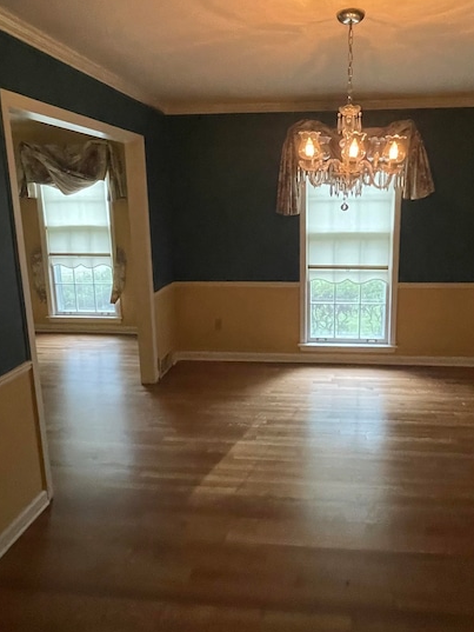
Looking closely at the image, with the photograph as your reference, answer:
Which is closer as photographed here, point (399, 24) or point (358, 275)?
point (399, 24)

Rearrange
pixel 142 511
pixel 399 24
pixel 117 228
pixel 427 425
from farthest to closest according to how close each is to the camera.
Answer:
pixel 117 228
pixel 427 425
pixel 142 511
pixel 399 24

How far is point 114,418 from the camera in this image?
383cm

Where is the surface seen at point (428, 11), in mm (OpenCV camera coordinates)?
(924, -1470, 2020)

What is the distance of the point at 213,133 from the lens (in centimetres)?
446

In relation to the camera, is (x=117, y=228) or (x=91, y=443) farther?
(x=117, y=228)

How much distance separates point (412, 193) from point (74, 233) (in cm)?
421

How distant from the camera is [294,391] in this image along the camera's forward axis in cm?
414

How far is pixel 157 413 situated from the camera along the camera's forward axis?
385 cm

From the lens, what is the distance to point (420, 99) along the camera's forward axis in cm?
395

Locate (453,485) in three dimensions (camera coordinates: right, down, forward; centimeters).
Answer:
(130, 100, 269)

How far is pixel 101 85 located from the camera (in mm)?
3193

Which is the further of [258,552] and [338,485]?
[338,485]

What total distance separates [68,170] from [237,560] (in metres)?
4.77

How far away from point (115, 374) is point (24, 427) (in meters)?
2.13

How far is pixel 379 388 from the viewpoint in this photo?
13.4 ft

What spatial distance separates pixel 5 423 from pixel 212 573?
49.5 inches

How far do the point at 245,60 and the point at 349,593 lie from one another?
3.04 meters

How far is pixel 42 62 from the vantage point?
8.34 ft

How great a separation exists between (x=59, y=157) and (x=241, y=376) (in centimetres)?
340

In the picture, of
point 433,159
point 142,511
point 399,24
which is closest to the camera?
point 399,24

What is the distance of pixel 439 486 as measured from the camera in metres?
2.69

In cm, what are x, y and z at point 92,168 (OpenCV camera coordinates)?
(-168, -175, 549)
